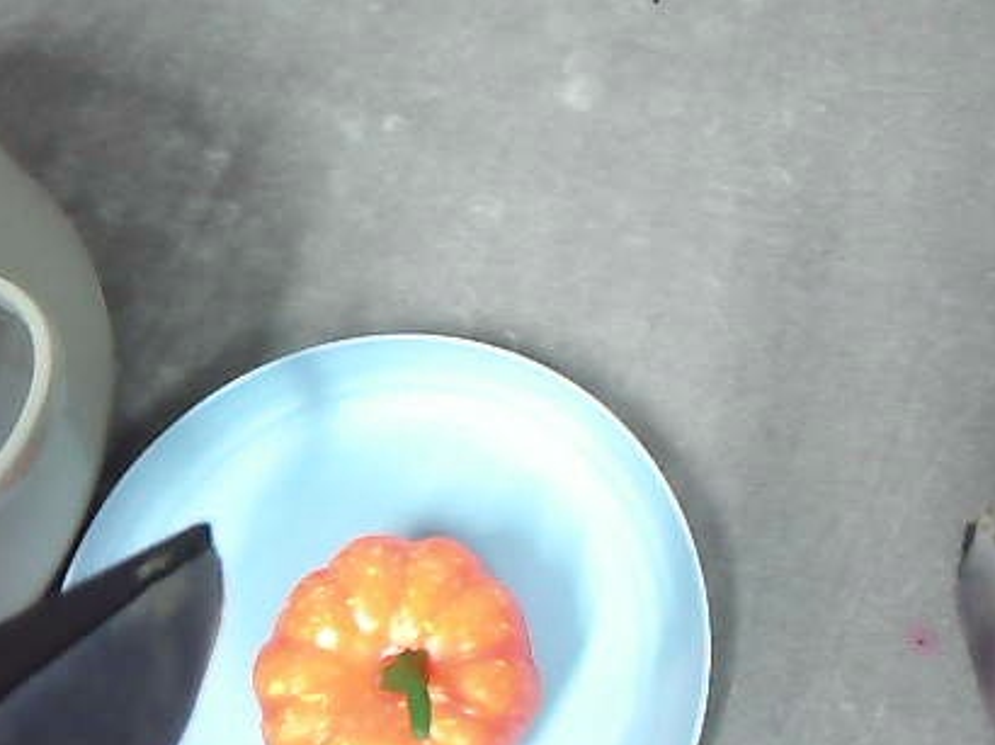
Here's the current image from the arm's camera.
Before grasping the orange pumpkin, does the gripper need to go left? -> Yes
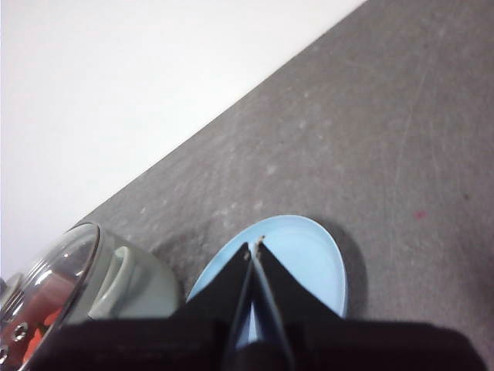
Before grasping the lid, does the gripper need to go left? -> Yes
